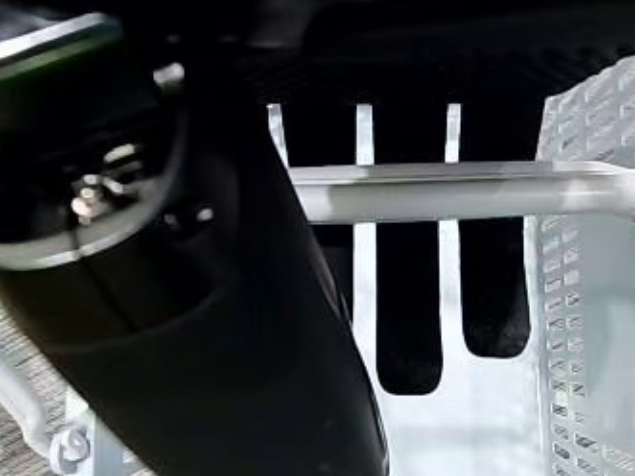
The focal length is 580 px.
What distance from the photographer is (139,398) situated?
0.070m

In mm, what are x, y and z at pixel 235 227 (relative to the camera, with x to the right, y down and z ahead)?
(-9, -1, 63)

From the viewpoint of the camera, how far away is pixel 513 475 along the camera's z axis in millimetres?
363

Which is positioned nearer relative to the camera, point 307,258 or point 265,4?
point 265,4

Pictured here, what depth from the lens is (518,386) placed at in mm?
394

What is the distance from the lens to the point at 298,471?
3.36 inches

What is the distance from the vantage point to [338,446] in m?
0.087

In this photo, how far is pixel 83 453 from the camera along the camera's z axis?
0.666 feet

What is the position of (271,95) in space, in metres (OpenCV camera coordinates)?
(-0.005, -0.017, 0.073)

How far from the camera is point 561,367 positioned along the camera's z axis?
13.29 inches

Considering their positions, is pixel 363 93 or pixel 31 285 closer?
pixel 31 285

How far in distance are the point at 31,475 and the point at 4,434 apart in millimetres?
67

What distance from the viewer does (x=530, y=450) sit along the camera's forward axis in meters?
0.369

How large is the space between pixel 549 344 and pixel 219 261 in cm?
35.7

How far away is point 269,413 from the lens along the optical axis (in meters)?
0.076

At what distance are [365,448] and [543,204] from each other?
5.1cm

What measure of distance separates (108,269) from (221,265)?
0.036 ft

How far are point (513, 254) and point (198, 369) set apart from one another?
8.6cm

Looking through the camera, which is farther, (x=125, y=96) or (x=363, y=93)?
(x=363, y=93)

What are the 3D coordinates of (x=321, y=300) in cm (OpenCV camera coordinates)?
(0.1, 0.8, 7.7)

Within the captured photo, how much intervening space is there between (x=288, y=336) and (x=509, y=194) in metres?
0.048
